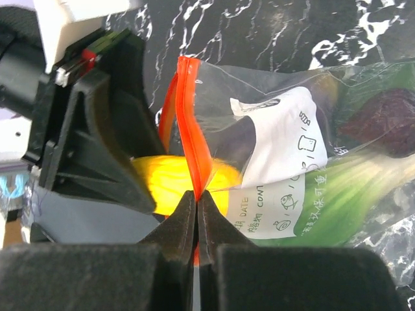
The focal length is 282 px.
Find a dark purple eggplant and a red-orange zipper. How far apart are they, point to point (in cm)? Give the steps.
Dark purple eggplant: at (395, 119), depth: about 26.4 cm
Red-orange zipper: at (190, 116), depth: about 13.7 cm
Difference in the image plane: about 19.0 cm
Depth difference = 26.4 - 13.7 = 12.7 cm
Total distance = sqrt(difference in the image plane^2 + depth difference^2) = sqrt(19.0^2 + 12.7^2) = 22.9 cm
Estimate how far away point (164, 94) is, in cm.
47.4
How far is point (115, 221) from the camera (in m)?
0.59
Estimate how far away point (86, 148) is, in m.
0.19
